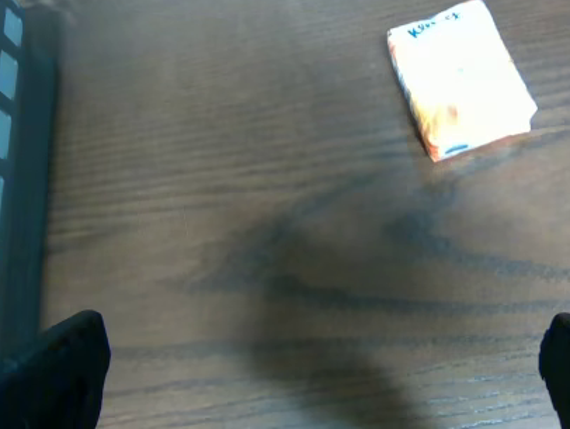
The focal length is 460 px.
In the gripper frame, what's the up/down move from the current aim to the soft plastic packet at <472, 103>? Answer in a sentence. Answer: Moving 0.6 cm up aligns it.
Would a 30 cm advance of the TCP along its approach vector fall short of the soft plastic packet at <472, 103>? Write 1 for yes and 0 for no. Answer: 0
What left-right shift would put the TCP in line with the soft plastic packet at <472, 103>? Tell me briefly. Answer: Just about 7.5 cm right.
